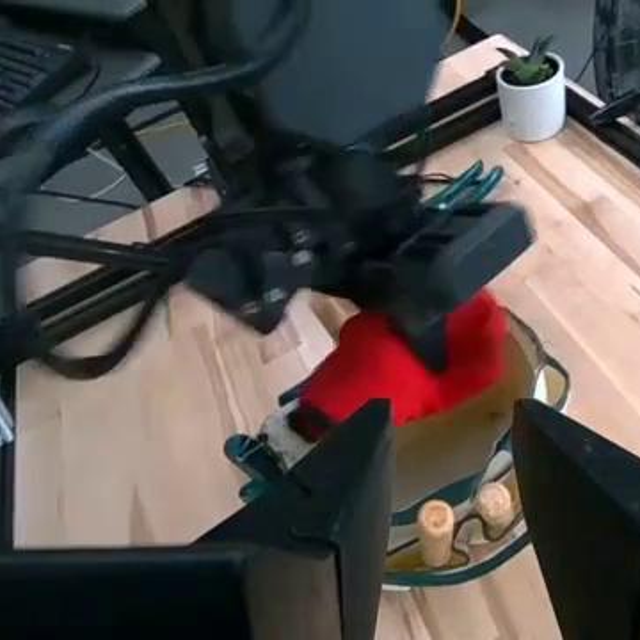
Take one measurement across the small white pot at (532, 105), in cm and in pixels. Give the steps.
True size ≈ 7.5 cm
Edges: (498, 97), (564, 97)
Apparent size = 564 - 498 = 66 px
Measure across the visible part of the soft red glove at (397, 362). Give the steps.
True size ≈ 5.0 cm
Edges: (391, 328), (408, 422)
Apparent size = sqrt((408 - 391)^2 + (422 - 328)^2) = 96 px
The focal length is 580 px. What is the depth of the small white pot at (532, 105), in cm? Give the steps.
Depth = focal length * true size / apparent size = 580 * 7.5 / 66 = 65.9 cm
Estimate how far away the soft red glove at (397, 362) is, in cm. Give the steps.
Depth = focal length * true size / apparent size = 580 * 5.0 / 96 = 30.2 cm
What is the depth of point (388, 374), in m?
0.293
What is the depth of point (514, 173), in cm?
66.7
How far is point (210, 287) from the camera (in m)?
0.235
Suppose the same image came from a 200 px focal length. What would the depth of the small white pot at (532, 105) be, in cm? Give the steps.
Depth = focal length * true size / apparent size = 200 * 7.5 / 66 = 22.7 cm
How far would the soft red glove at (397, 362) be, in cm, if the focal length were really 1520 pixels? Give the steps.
Depth = focal length * true size / apparent size = 1520 * 5.0 / 96 = 79.2 cm
